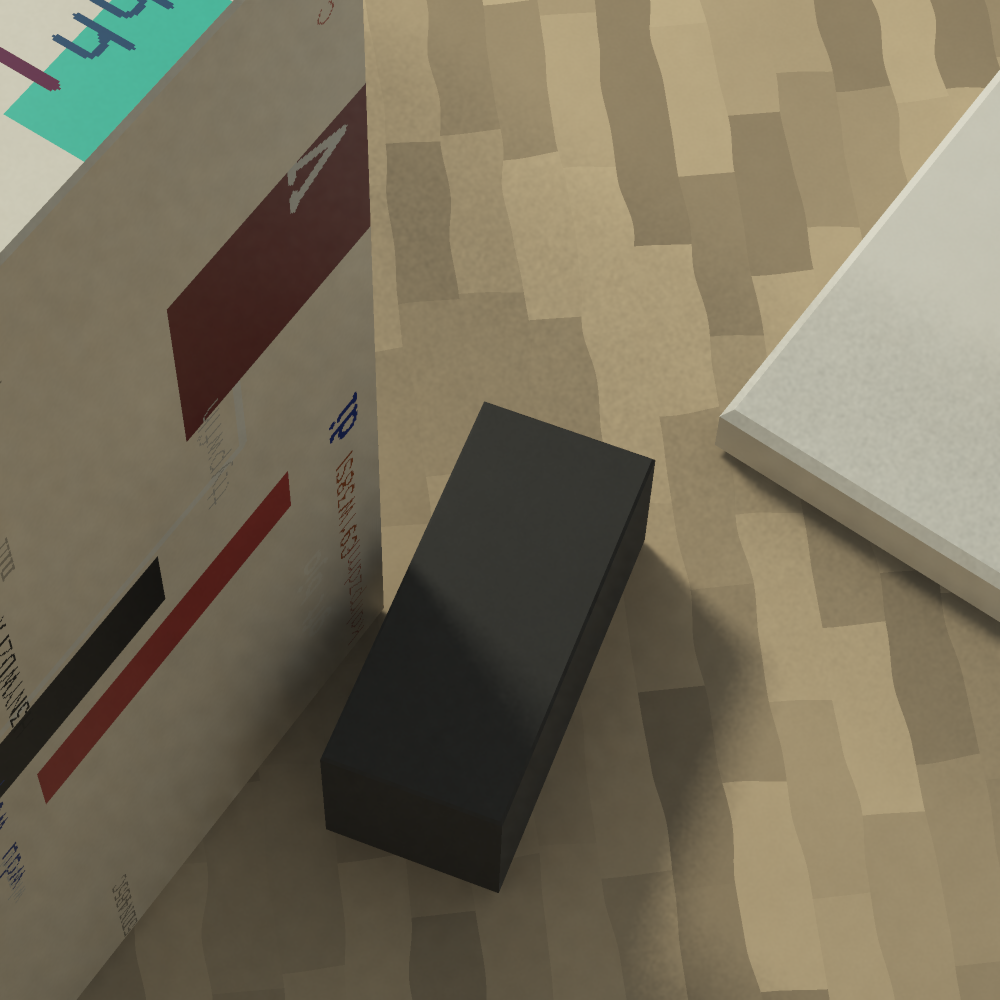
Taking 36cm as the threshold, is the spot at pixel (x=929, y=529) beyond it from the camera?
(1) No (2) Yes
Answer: 2
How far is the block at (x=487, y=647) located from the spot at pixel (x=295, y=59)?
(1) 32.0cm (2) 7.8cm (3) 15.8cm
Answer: 3
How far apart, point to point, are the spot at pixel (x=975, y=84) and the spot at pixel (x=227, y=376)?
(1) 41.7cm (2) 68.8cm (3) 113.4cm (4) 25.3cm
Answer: 4
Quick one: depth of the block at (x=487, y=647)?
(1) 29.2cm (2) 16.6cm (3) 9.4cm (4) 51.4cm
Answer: 4
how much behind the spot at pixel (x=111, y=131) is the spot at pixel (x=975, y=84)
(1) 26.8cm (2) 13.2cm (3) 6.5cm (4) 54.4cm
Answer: 1
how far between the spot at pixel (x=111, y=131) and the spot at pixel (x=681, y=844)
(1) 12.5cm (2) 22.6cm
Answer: 2
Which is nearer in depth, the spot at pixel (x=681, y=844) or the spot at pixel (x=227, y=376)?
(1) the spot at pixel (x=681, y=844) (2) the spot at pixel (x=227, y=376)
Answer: 2
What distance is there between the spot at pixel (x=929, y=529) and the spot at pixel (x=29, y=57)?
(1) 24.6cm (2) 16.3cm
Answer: 1
